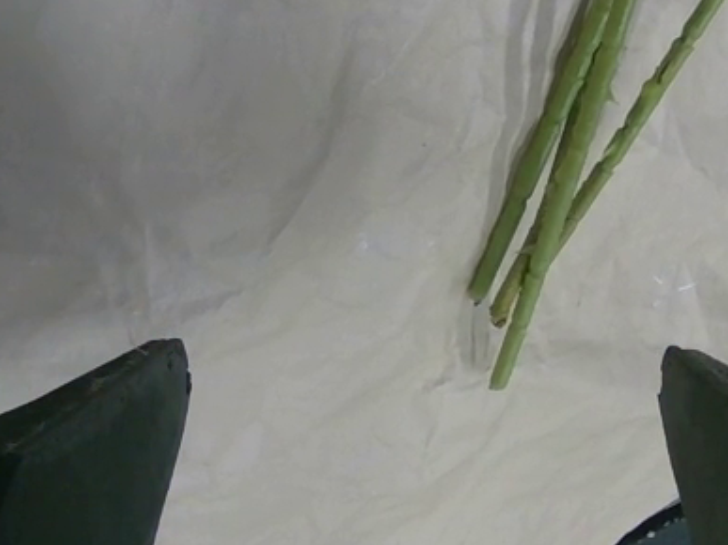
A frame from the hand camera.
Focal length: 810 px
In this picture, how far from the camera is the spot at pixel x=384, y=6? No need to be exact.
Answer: About 0.16m
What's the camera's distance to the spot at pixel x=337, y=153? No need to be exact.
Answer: About 0.17m
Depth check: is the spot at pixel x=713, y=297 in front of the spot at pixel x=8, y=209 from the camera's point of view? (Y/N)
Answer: N
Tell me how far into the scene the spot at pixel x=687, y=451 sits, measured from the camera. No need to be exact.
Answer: About 0.13m
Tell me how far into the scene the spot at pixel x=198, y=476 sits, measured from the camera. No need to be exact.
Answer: About 0.20m
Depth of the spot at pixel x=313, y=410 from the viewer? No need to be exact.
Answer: About 0.21m
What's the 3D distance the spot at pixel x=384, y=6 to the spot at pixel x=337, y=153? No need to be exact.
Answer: About 0.03m
